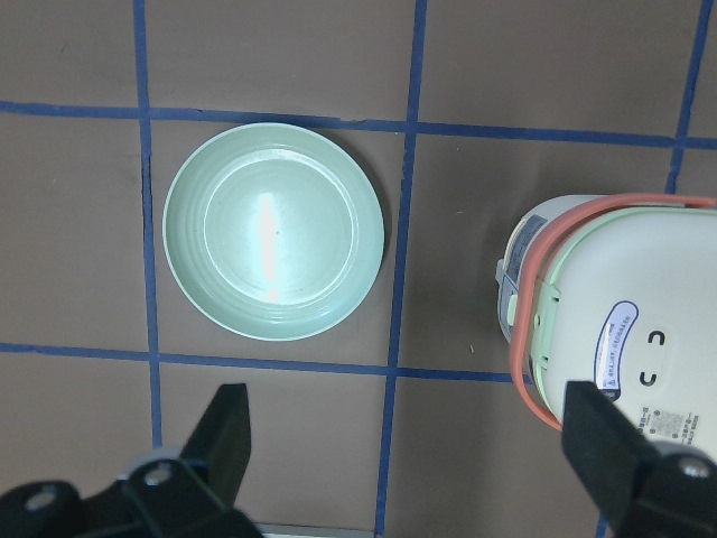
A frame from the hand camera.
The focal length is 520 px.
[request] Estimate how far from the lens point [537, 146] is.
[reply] About 47.4 centimeters
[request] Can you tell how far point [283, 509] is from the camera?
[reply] About 54.4 centimeters
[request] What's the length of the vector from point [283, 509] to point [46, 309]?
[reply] About 31.5 centimeters
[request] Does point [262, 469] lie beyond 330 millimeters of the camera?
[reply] Yes
